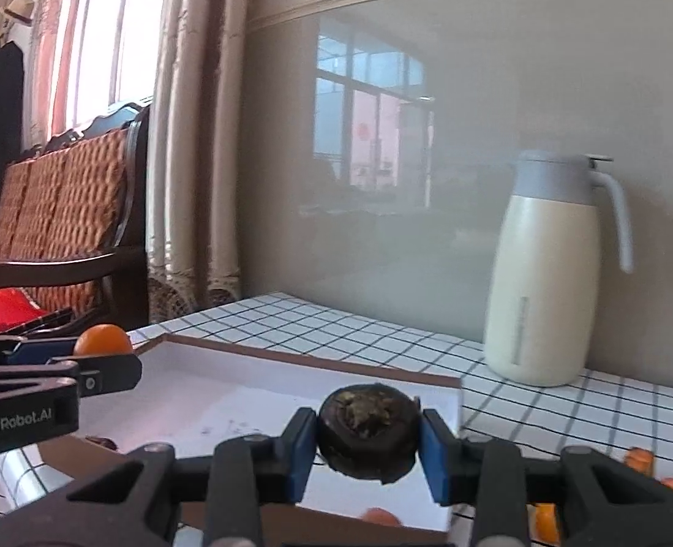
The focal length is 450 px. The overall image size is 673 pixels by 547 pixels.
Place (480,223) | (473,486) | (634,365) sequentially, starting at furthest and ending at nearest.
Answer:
(480,223) > (634,365) > (473,486)

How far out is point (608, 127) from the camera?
496 millimetres

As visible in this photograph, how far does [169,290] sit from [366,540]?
72.1cm

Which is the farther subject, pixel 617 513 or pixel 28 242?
pixel 28 242

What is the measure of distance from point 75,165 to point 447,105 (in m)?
1.066

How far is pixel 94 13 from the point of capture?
1626mm

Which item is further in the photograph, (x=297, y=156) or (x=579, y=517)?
(x=297, y=156)

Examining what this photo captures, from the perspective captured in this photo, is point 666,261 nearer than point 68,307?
Yes

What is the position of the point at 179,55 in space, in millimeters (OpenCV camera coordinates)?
(-305, -421, 771)

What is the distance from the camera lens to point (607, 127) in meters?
0.497

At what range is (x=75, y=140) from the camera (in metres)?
1.306

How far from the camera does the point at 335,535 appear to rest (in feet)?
0.757

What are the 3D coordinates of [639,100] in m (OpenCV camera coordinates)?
(0.383, -0.234, 0.464)

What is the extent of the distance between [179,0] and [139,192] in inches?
16.59

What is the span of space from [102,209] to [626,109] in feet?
3.413

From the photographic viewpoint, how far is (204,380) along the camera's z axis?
48.1 cm

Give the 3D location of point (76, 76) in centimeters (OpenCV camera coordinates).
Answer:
(-122.0, -93.8, 173.9)

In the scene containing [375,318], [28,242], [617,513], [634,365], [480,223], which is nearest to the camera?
[617,513]

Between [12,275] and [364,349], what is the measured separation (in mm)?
649

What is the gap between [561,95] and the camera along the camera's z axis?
0.529 metres

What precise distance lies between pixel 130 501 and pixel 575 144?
2.028 ft

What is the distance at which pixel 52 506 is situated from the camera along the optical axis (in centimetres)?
5.7

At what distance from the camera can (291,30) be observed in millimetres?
797
